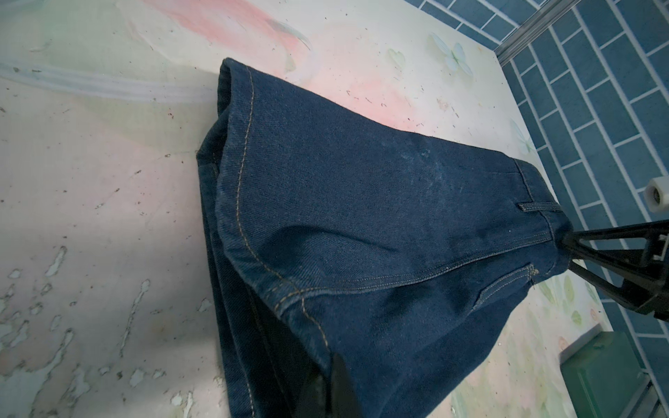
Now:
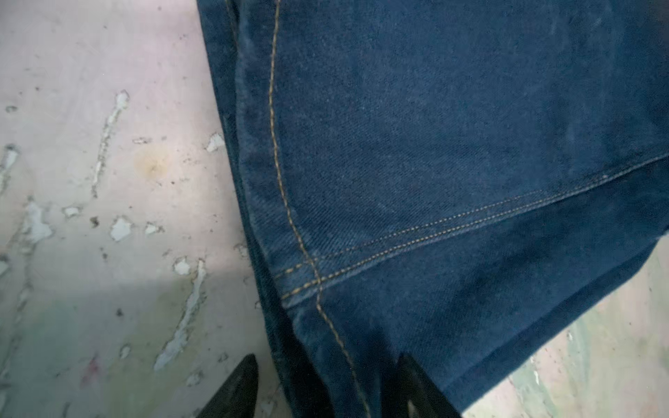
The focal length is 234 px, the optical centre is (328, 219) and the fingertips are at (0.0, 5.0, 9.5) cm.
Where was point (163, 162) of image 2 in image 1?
[169, 324]
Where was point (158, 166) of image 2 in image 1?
[165, 328]
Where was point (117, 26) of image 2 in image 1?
[147, 238]
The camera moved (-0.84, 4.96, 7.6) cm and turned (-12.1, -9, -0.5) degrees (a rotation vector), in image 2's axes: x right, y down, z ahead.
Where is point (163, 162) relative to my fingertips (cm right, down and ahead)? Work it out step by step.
Match in image 1: (169, 324)
Lens distortion: small, but non-square pixels can throw off triangulation
Estimated depth ≈ 9.6 cm
Right of the camera = (x - centre x) · depth / focal length = (163 - 328) · 9.6 / 234 = -6.8 cm
Down from the camera = (y - centre y) · depth / focal length = (162 - 219) · 9.6 / 234 = -2.3 cm
Offset = (right, down, depth) - fingertips = (-6.8, -2.3, 9.6) - (0.0, 5.0, 9.5) = (-6.8, -7.3, 0.1) cm
Would closing now pinch that exact spot? no
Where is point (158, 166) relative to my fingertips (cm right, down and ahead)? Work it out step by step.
Match in image 1: (165, 328)
Lens distortion: small, but non-square pixels can throw off triangulation
Estimated depth ≈ 9.5 cm
Right of the camera ≈ -6.9 cm
Down from the camera ≈ -2.0 cm
Offset = (right, down, depth) - fingertips = (-6.9, -2.0, 9.5) - (0.0, 5.0, 9.5) = (-6.9, -7.0, 0.0) cm
Would closing now pinch that exact spot? no
